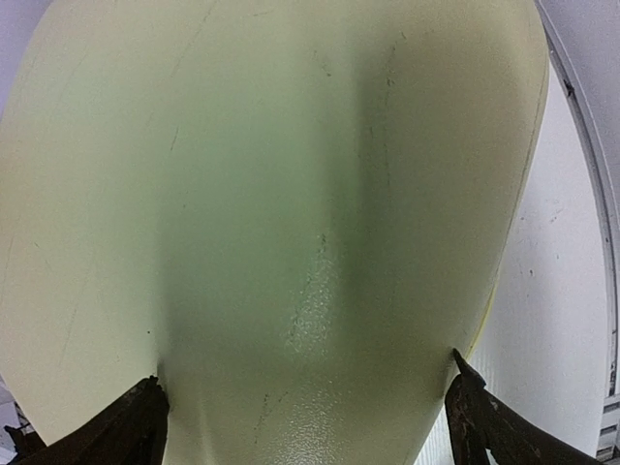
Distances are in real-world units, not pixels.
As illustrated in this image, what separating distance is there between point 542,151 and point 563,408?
24.9cm

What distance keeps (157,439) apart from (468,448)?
0.313ft

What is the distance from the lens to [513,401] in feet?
0.802

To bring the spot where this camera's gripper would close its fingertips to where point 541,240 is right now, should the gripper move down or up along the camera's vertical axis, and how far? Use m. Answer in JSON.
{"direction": "up", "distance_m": 0.045}

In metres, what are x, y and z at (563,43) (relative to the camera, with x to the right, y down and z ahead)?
(0.278, -0.204, 0.239)

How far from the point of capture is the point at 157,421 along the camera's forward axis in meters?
0.087

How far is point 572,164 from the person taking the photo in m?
0.237

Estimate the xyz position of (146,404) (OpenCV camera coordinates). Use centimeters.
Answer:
(-4.6, 5.0, 8.1)

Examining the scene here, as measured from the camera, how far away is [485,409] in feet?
0.228

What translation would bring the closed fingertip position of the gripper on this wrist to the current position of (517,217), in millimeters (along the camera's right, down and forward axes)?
(192, -66, 163)

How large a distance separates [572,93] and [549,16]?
94 mm

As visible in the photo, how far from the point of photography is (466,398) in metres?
0.080

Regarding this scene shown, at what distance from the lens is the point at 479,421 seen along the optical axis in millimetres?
71

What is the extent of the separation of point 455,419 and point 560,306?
0.241 meters

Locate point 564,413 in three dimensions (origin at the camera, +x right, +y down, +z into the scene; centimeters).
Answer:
(25.6, 17.6, 22.2)

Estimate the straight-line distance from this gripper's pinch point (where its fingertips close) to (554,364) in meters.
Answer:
0.282

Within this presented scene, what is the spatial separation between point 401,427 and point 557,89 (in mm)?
336

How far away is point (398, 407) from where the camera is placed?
0.091 meters

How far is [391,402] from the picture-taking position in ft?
0.298

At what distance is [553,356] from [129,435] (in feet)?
1.083

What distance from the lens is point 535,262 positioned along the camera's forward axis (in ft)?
0.816
